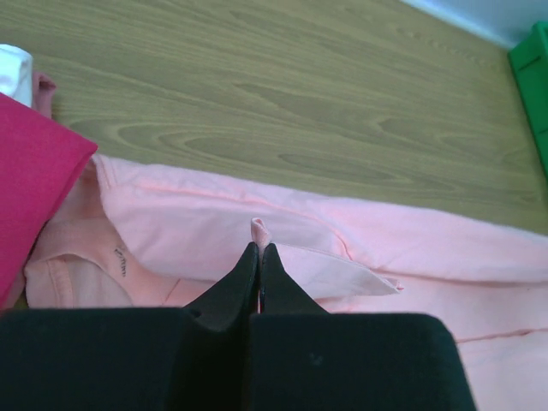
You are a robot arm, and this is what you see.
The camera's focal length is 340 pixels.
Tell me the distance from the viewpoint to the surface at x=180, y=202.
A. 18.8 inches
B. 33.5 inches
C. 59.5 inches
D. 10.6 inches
D
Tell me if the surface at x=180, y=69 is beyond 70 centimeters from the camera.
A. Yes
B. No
B
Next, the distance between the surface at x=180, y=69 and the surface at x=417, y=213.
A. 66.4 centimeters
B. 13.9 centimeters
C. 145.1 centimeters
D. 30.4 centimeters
D
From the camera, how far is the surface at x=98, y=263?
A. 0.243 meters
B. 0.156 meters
A
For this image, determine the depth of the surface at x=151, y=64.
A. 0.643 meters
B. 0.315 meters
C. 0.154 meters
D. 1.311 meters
B
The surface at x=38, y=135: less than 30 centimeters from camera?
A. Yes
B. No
A
